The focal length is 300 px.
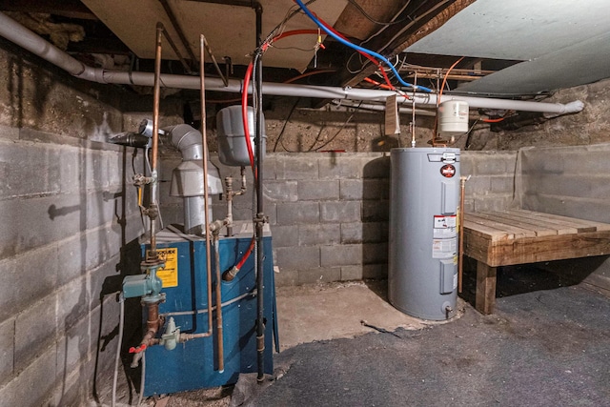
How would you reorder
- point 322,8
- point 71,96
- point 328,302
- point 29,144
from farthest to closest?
point 328,302 > point 71,96 > point 322,8 > point 29,144

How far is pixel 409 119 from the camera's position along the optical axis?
3.02 metres

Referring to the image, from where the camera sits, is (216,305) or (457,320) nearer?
(216,305)

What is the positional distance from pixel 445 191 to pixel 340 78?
1.06 m

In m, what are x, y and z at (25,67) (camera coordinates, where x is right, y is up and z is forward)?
(-1.11, 0.54, 1.19)

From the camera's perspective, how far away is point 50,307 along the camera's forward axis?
1.14 meters

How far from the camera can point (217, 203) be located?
2.45 metres

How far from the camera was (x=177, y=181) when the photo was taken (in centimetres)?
140

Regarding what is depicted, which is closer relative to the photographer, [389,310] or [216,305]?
[216,305]

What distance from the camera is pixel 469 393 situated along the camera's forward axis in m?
1.43

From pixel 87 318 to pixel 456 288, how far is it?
7.23 ft

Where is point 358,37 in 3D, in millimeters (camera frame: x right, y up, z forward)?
(282, 870, 1563)

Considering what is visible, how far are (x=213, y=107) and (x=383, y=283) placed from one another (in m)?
2.16

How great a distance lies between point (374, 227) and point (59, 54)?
2403 millimetres

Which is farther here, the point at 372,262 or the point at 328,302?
the point at 372,262

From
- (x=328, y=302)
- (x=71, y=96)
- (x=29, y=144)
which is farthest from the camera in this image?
(x=328, y=302)

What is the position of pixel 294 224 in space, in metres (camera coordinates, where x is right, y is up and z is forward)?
(-0.09, -0.18, 2.60)

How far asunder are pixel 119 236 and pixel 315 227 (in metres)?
1.49

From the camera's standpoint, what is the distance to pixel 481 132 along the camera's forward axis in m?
3.31

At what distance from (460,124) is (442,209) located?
0.59 metres

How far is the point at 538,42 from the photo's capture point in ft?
5.65

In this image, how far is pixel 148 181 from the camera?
3.97 ft

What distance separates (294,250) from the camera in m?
2.61
